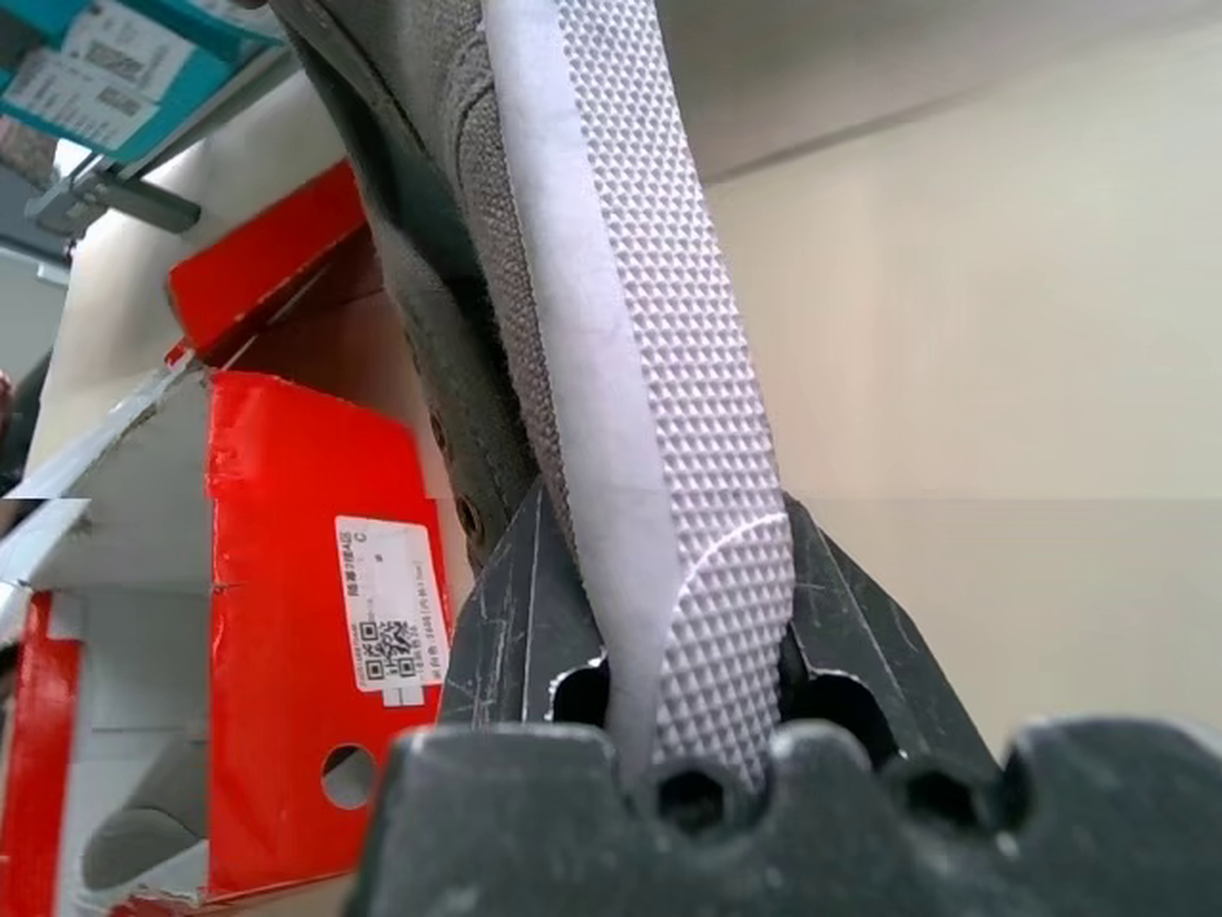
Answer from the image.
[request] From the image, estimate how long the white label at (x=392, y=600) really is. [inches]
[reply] 2.3 inches
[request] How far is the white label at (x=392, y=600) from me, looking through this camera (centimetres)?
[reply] 23.9 centimetres
